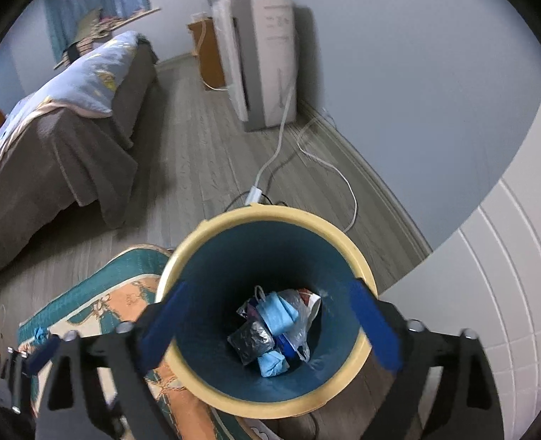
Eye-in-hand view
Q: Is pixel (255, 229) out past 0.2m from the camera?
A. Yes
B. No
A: A. Yes
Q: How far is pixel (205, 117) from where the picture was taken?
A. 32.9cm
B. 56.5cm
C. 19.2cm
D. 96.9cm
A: D. 96.9cm
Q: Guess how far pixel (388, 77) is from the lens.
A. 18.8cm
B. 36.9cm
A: B. 36.9cm
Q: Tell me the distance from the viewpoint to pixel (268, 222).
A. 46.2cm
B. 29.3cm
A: B. 29.3cm
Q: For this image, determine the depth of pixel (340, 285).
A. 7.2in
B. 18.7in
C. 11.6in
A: C. 11.6in
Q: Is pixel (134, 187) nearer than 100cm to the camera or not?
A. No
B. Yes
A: B. Yes
